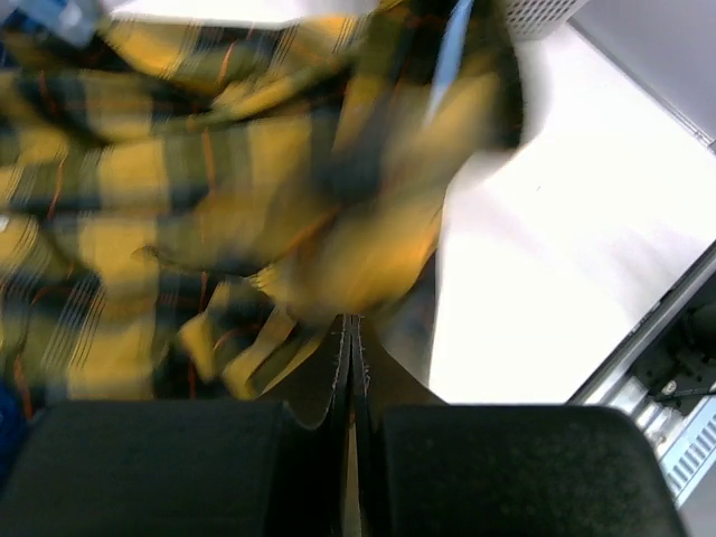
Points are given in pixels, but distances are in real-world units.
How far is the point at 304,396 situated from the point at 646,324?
20.47 inches

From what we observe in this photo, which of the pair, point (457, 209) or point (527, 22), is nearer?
point (457, 209)

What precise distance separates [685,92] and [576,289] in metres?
0.36

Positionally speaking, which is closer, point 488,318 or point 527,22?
point 488,318

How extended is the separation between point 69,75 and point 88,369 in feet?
0.90

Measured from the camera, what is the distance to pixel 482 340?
0.46 m

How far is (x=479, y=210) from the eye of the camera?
504 mm

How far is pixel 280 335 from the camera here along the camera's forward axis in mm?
359

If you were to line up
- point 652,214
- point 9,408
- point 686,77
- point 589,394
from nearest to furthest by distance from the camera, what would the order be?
1. point 9,408
2. point 589,394
3. point 652,214
4. point 686,77

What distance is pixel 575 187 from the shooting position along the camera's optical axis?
0.53m

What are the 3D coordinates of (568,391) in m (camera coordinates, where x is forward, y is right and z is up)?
(0.449, 0.217, -0.123)

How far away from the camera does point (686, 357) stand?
457 millimetres

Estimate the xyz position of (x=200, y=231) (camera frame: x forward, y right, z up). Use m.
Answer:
(0.368, -0.134, 0.035)

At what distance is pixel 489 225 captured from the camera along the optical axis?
19.66 inches

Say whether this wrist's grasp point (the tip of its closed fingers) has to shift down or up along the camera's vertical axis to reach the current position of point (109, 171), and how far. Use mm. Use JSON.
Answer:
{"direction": "up", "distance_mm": 106}

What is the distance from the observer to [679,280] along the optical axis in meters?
0.51

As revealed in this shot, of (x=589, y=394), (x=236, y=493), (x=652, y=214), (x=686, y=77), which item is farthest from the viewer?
(x=686, y=77)

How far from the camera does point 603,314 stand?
480 millimetres

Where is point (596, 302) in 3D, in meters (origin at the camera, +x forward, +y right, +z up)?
(0.483, 0.265, -0.034)

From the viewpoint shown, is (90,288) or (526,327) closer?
(90,288)

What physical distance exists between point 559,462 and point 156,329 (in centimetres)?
35.9

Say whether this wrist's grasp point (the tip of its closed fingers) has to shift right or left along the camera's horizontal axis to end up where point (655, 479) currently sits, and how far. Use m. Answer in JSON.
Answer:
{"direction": "right", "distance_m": 0.023}

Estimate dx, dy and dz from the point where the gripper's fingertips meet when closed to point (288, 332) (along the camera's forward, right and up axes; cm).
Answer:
(21.0, -5.7, -3.0)

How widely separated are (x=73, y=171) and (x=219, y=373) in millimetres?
219

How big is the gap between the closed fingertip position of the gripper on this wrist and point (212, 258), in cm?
25.0

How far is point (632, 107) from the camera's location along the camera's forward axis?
0.58m

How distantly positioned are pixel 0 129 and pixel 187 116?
0.19 m
